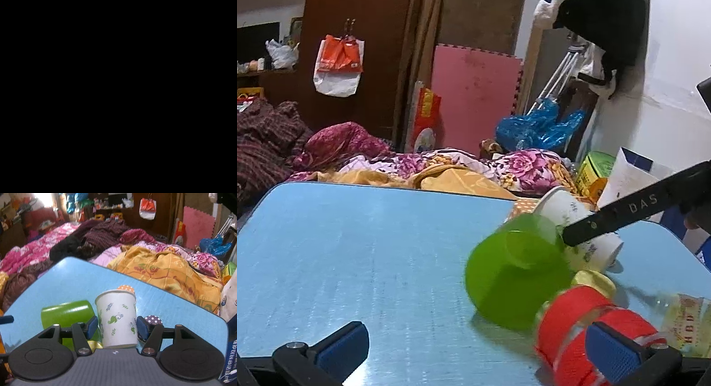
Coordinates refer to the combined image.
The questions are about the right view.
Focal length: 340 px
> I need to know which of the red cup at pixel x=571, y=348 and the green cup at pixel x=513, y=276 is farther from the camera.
green cup
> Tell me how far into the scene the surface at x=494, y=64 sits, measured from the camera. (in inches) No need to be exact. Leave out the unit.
99
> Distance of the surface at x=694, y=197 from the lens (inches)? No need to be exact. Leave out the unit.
6
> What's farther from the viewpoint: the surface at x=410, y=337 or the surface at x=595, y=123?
surface at x=595, y=123
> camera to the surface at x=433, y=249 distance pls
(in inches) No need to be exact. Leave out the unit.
11
